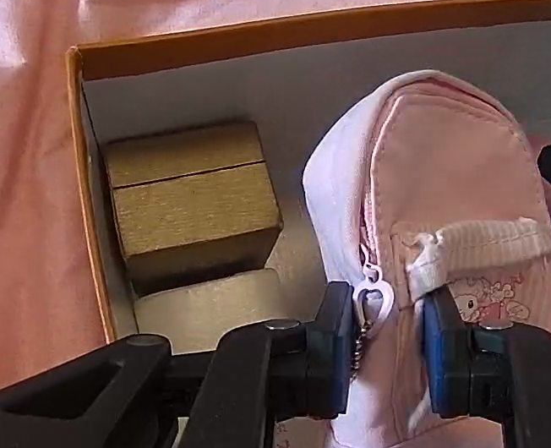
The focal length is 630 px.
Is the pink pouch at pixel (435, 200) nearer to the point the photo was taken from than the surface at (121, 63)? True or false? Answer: true
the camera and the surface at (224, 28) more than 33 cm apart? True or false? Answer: false
